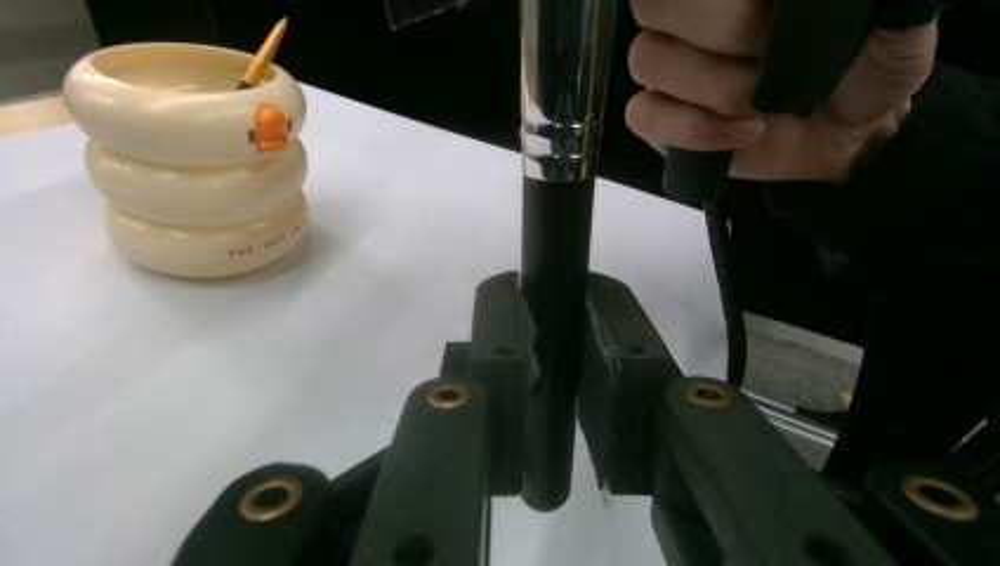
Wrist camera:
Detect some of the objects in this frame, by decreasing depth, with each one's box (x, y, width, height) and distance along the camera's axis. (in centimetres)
orange pencil: [238, 17, 50, 73]; 26.7 cm
cream ribbed cup: [64, 42, 245, 236]; 23.8 cm

